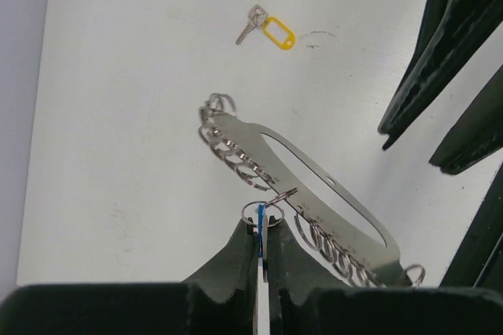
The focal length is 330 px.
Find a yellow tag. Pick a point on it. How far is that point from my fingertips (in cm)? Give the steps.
Where the fingertips would meet: pixel (268, 226), depth ≈ 14.9 cm
Yellow tag: pixel (286, 43), depth ≈ 40.1 cm
Ahead = object depth - fingertip depth = 40.1 - 14.9 = 25.2 cm
Right of the fingertips ≈ 2.0 cm
Down from the fingertips ≈ -19.1 cm
Straight-line distance = √(ahead² + right² + down²) = √(25.2² + 2.0² + (-19.1)²) = 31.7 cm
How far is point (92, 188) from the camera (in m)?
0.574
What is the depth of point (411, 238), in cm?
38.1
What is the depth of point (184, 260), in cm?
51.8
